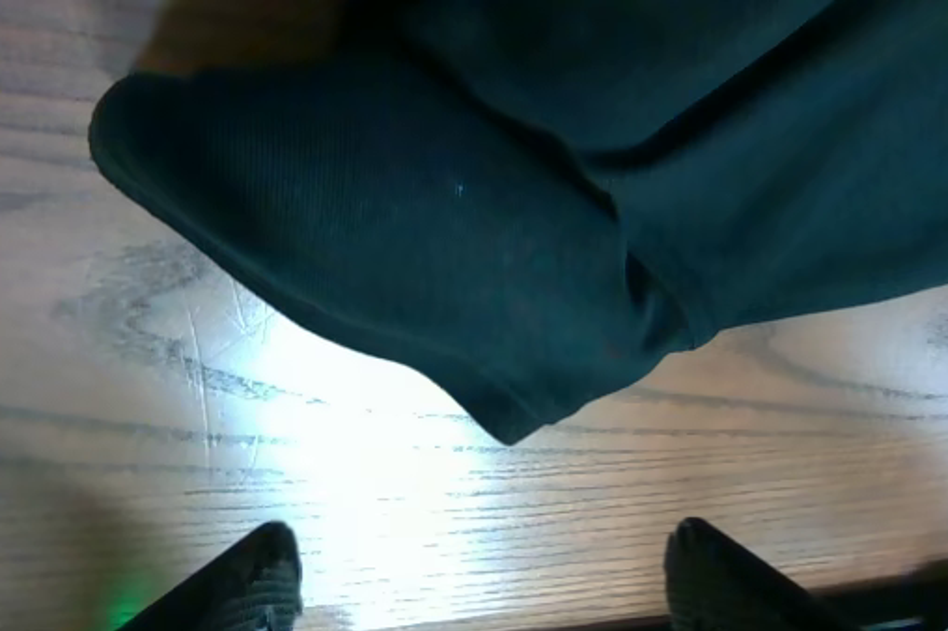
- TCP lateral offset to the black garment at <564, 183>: 2 centimetres to the right
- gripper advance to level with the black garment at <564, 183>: 9 centimetres
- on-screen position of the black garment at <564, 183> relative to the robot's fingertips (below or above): above
